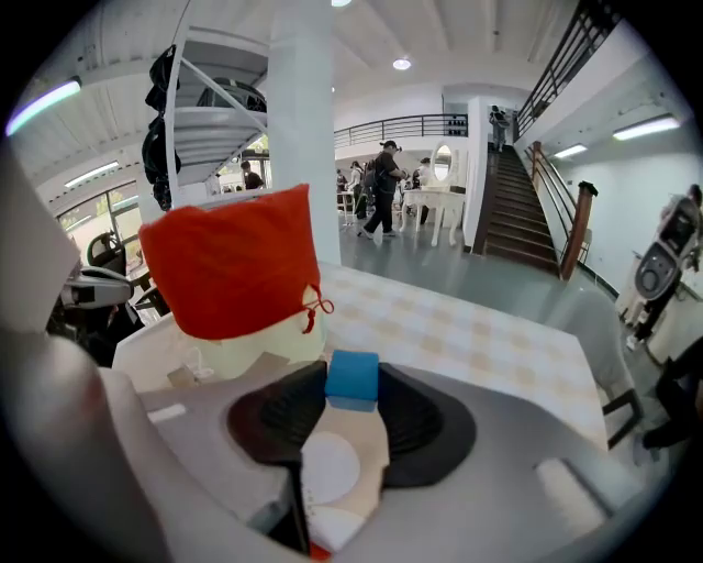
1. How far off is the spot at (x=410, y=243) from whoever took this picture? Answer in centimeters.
246.7 cm
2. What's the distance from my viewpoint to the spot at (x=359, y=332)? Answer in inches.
9.8 in
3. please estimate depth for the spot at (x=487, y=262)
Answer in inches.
70.9 in
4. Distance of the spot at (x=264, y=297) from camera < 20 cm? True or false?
true
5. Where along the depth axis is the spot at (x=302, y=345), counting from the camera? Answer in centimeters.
17.1 cm
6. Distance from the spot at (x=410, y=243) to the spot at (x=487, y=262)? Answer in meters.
1.134 m
